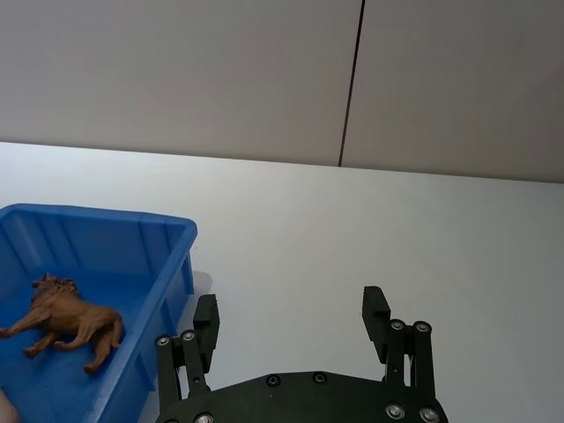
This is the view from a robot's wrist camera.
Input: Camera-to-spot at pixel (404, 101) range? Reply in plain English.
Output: The camera sees the spot at pixel (404, 101) at a depth of 48.7 centimetres.
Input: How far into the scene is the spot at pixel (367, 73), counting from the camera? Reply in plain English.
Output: The photo places the spot at pixel (367, 73) at a depth of 47.2 centimetres.
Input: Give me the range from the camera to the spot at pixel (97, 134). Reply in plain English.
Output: In camera coordinates, the spot at pixel (97, 134) has a depth of 57.4 centimetres.
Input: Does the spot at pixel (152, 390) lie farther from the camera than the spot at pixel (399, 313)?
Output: No
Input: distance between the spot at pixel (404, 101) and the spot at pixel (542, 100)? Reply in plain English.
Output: The Euclidean distance from the spot at pixel (404, 101) to the spot at pixel (542, 100) measures 17.8 centimetres.
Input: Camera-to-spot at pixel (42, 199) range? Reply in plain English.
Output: Seen from the camera, the spot at pixel (42, 199) lies at a depth of 45.0 centimetres.
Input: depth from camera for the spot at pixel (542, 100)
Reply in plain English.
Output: The z-distance from the camera to the spot at pixel (542, 100) is 46.0 centimetres.
